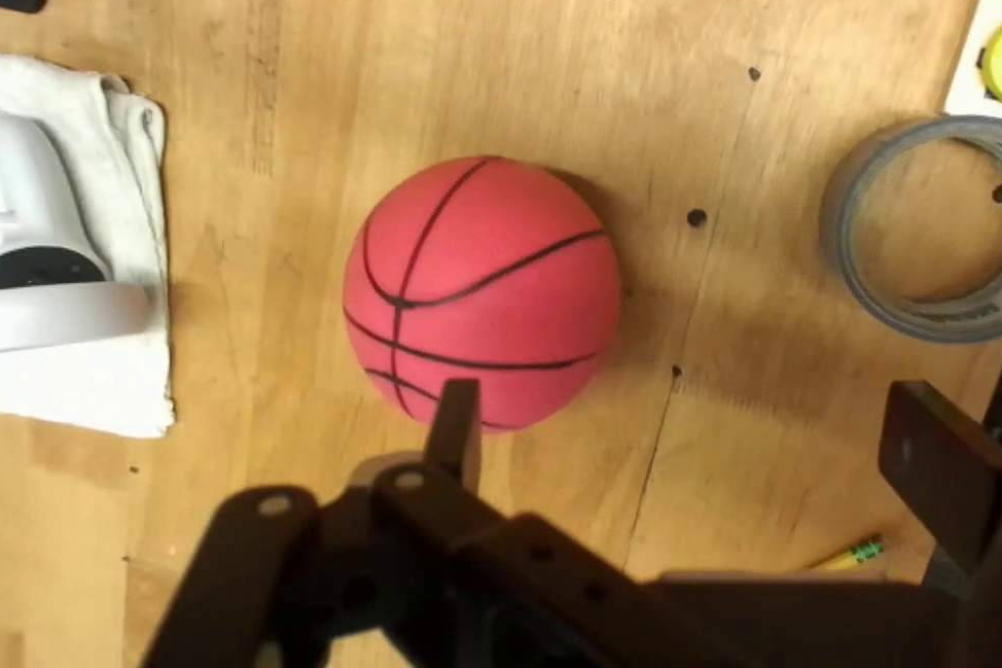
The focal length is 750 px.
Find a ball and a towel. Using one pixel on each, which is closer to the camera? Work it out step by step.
Ball: pixel (481, 283), depth ≈ 26.2 cm
Towel: pixel (93, 383), depth ≈ 44.4 cm
Comparison: 26.2 < 44.4
Closer: ball
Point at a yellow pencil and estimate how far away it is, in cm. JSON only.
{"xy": [870, 548], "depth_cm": 37.4}
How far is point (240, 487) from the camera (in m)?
0.447
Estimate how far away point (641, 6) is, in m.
0.348
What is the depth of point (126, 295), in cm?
39.1
